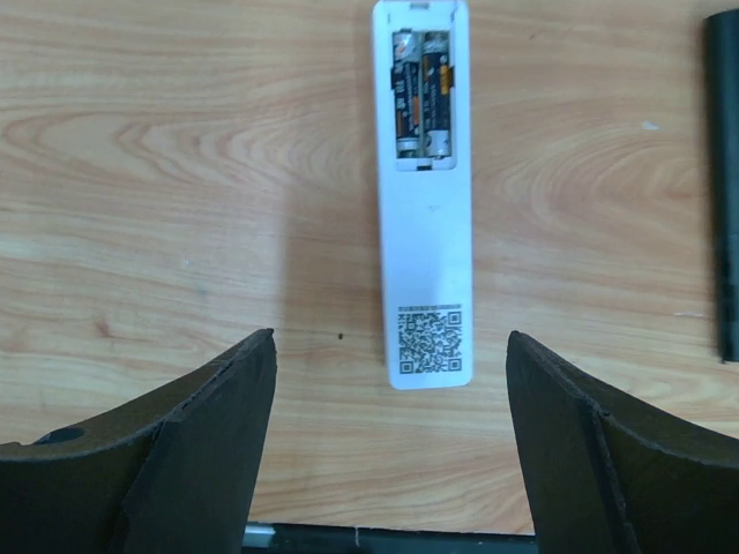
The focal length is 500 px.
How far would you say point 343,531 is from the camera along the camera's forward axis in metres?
0.236

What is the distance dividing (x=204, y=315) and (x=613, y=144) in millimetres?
190

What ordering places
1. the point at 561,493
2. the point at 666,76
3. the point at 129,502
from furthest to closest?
the point at 666,76 → the point at 561,493 → the point at 129,502

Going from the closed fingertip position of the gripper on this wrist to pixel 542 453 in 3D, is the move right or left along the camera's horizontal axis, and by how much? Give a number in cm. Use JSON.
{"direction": "right", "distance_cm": 3.3}

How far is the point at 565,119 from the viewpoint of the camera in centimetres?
20.7

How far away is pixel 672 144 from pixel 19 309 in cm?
28.8

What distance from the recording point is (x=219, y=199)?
0.210 m

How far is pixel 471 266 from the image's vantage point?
216 millimetres

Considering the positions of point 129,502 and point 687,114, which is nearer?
point 129,502

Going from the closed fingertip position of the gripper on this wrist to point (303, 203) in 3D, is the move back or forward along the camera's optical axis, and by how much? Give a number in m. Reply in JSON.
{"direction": "forward", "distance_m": 0.061}

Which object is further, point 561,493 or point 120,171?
point 120,171

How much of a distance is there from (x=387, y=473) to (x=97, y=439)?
0.180 m

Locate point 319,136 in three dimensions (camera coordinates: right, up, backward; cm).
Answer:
(-2.0, 5.7, -20.6)

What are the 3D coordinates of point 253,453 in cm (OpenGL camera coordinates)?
(-2.9, -4.4, -12.5)

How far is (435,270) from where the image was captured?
19.5 centimetres

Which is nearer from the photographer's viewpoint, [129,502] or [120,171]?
[129,502]

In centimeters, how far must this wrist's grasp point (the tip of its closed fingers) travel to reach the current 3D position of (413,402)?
8.7

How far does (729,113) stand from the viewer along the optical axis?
19.4cm

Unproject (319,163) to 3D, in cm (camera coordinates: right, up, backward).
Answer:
(-2.0, 4.7, -20.8)

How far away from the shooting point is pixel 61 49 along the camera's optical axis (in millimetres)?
199

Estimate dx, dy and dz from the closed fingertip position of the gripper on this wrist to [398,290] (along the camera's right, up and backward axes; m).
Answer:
(0.005, 0.014, -0.046)

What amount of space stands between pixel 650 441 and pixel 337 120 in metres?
0.170

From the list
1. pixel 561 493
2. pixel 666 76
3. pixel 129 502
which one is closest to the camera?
pixel 129 502

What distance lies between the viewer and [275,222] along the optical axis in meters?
0.212

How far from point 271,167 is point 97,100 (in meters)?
0.072

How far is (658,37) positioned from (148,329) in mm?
249

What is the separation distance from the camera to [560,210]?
8.39 inches
